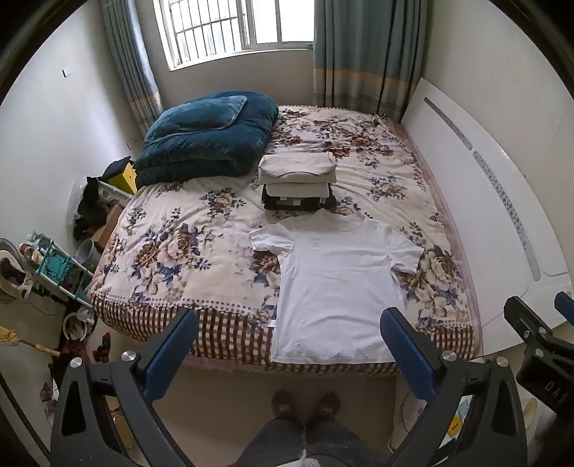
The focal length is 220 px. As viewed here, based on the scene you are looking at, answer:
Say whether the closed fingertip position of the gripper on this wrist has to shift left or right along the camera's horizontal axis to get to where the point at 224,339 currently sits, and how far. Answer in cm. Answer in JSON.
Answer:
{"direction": "left", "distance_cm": 23.0}

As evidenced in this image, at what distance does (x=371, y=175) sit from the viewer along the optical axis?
3.665ft

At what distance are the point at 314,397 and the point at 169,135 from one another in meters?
1.913

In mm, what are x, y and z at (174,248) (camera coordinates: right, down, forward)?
(-513, 21, 861)

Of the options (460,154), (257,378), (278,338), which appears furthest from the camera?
(257,378)

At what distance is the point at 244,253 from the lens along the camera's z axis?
33.79 inches

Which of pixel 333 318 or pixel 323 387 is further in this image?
pixel 323 387

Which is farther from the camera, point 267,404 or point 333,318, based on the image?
point 267,404

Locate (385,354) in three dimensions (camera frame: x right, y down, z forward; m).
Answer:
(0.322, 0.381, 0.635)

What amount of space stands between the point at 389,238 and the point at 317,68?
146.5cm

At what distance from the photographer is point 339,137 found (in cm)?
128.4

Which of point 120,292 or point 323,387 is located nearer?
point 120,292

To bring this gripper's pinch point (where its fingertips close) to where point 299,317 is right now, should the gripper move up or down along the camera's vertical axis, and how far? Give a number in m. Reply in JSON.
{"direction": "down", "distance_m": 0.216}

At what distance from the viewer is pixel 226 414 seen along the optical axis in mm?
1123

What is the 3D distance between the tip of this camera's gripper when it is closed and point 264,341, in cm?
62.3

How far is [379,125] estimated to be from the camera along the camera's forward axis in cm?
145.2

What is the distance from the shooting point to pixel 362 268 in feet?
2.673

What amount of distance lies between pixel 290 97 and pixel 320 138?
0.708 m

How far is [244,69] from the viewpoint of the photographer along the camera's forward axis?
1.350 m

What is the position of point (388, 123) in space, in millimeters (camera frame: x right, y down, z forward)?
(808, -1005, 1513)

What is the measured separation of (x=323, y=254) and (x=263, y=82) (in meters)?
1.564

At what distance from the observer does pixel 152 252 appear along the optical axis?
33.73 inches

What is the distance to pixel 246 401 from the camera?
47.09 inches

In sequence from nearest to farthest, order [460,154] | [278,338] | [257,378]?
1. [278,338]
2. [460,154]
3. [257,378]

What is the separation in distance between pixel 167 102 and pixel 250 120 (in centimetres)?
120.0

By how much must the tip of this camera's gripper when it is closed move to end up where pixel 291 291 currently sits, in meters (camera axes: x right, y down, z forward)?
(-0.002, 0.134, 0.630)

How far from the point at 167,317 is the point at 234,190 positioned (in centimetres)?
67.1
